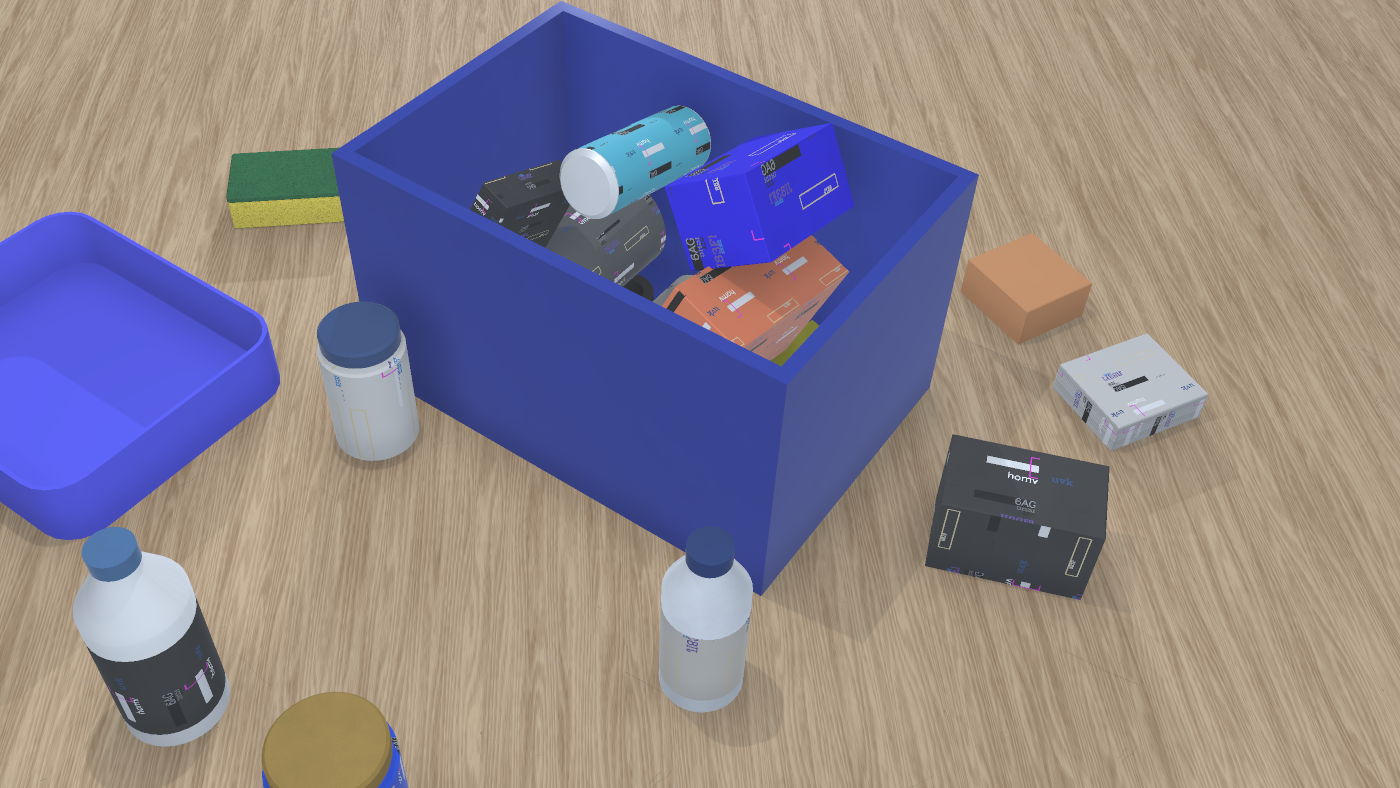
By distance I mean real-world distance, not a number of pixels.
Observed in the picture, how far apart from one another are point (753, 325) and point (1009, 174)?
0.507m

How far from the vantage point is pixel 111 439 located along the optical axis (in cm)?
106.6

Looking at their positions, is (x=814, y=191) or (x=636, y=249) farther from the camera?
(x=636, y=249)

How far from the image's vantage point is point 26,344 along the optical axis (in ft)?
3.717

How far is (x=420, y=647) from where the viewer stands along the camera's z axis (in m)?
0.951

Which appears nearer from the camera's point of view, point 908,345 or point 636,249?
point 908,345

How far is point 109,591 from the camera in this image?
31.46 inches

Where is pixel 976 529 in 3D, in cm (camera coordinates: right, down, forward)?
(19.5, 9.6, 97.3)

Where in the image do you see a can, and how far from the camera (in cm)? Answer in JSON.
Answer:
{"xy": [634, 161], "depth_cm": 100.5}

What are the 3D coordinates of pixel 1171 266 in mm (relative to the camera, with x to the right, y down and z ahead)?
(433, -117, 1264)

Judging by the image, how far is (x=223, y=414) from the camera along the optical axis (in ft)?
3.497

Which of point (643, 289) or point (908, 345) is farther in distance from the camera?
point (643, 289)

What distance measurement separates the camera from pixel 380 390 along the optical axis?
3.304 feet

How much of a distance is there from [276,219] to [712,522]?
539mm

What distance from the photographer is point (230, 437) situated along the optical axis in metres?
1.076

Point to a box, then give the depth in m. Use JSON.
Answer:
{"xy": [1025, 288], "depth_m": 1.175}

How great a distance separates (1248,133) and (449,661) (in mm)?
982

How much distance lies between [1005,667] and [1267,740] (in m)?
0.178

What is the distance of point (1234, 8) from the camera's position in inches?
62.38
